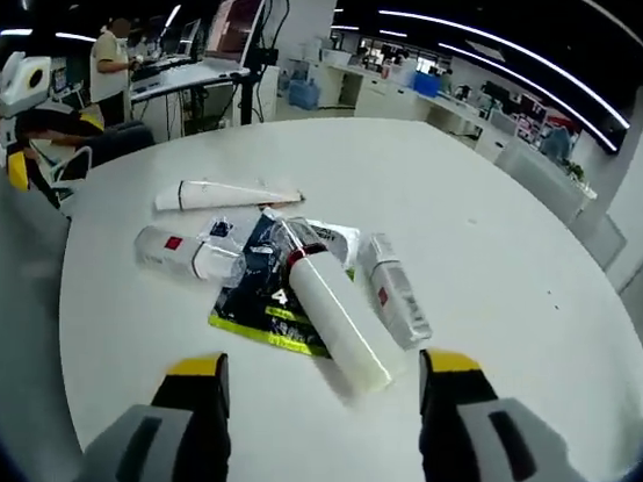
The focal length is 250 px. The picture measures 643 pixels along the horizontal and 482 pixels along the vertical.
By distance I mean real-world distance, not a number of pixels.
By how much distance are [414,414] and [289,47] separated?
174.69 inches

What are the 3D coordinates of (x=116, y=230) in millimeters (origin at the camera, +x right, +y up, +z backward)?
(-261, 15, -229)

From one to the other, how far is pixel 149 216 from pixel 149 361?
0.191 meters

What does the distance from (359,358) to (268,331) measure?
77 millimetres

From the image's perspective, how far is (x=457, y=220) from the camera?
36.3cm

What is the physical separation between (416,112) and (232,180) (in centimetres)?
248.8

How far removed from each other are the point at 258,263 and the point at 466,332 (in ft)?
0.745

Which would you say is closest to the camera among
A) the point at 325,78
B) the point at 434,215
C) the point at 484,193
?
the point at 434,215

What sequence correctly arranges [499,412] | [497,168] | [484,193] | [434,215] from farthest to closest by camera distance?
[497,168] → [484,193] → [434,215] → [499,412]

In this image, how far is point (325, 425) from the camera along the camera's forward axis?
139 millimetres

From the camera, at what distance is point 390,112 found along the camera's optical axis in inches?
89.52

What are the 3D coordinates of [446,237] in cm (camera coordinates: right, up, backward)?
(18.0, 0.6, -32.0)

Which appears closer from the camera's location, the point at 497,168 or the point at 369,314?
the point at 369,314

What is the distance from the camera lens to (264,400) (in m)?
0.146

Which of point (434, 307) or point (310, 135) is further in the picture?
point (310, 135)

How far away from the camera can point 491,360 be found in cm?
18.7

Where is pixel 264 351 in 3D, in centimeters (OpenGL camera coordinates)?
(-4.6, -8.7, -17.5)

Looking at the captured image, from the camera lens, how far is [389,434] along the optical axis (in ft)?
0.445

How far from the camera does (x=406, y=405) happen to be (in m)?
0.154

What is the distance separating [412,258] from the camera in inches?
10.93

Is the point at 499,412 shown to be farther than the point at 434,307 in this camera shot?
No

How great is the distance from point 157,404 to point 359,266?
0.220 m

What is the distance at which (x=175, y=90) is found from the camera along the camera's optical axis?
0.351 m
